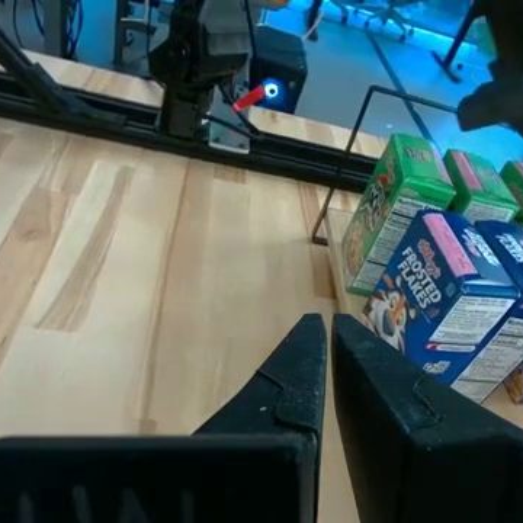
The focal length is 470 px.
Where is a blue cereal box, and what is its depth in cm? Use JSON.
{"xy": [445, 295], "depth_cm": 27.1}
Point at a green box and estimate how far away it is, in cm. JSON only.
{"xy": [484, 202], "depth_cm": 34.9}
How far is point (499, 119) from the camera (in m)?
0.289
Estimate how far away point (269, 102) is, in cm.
199.0
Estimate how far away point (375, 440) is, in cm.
7.0
